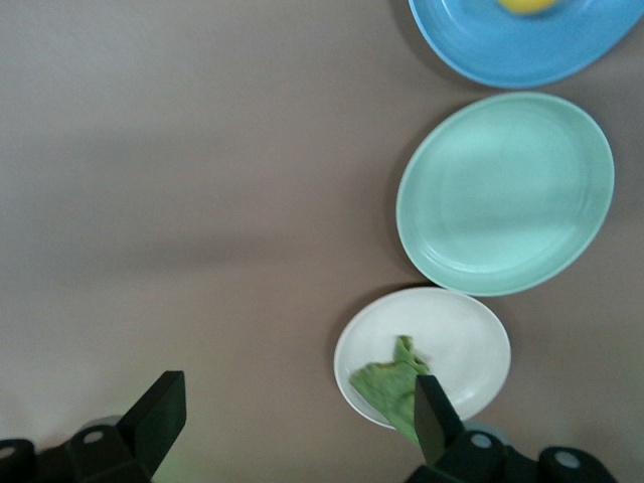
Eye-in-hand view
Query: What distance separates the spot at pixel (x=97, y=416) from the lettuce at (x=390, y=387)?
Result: The straight-line distance between the spot at pixel (x=97, y=416) and the lettuce at (x=390, y=387) is 403 mm.
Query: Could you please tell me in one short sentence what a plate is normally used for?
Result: A plate is normally used for serving and holding food.
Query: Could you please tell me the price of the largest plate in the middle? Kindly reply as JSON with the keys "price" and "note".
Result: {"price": null, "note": "I'm sorry, but the price can't be determined from the photo."}
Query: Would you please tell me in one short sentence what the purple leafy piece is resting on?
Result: The leafy piece is actually green, and it is resting on a white plate.
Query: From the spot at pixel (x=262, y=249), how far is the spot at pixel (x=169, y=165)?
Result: The direct distance between the spot at pixel (x=262, y=249) and the spot at pixel (x=169, y=165) works out to 123 mm.
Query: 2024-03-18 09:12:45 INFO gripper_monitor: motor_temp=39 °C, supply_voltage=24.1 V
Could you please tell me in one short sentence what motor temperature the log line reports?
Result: The log line reports a motor temperature of 39 °C.
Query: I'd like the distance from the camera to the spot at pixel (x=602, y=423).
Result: The z-distance from the camera to the spot at pixel (x=602, y=423) is 515 mm.
